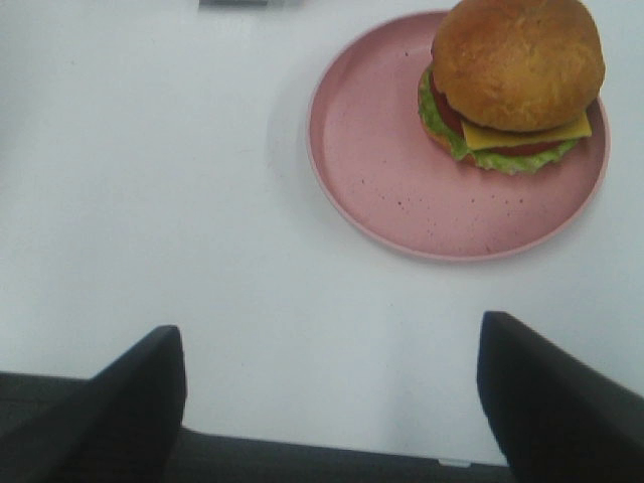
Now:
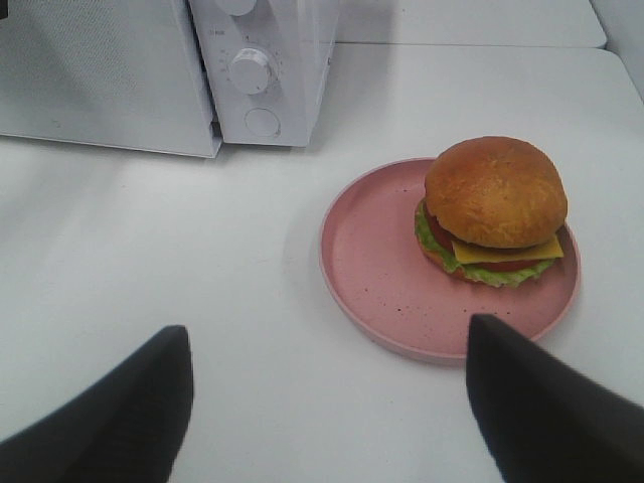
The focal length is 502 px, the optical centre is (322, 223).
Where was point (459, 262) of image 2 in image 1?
[469, 147]
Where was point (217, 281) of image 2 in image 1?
[193, 176]
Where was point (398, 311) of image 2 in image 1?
[399, 204]
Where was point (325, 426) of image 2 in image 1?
[321, 332]
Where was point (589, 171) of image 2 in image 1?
[626, 20]
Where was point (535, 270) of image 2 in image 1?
[557, 152]
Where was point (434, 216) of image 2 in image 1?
[442, 94]
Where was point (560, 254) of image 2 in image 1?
[588, 132]
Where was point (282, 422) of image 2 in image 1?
[275, 330]
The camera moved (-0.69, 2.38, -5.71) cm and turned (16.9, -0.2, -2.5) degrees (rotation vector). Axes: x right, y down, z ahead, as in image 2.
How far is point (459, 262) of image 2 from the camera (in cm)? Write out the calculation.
Same point in image 1: (469, 147)
Lens distortion: small
Without the rotation = (469, 147) rotated by (-16.9, 0.2, 2.5) degrees = (471, 303)
Parallax in y = 303 − 262 = 41 px
Pixels from centre = 303 − 223 = 80 px
Depth = (focal length × move down − pixels from centre × move ahead) ÷ parallax = (502 × 2.38 − 80 × (-5.71)) ÷ 41 = (1194.76 − (-456.8)) ÷ 41 = 1651.56 ÷ 41 = 40.3 cm
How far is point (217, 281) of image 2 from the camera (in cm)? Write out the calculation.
Same point in image 1: (193, 176)
Lens distortion: small
Without the rotation = (193, 176) rotated by (-16.9, 0.2, 2.5) degrees = (192, 320)
Parallax in y = 320 − 281 = 39 px
Pixels from centre = 320 − 223 = 97 px
Depth = (focal length × move down − pixels from centre × move ahead) ÷ parallax = (502 × 2.38 − 97 × (-5.71)) ÷ 39 = (1194.76 − (-553.87)) ÷ 39 = 1748.63 ÷ 39 = 44.8 cm
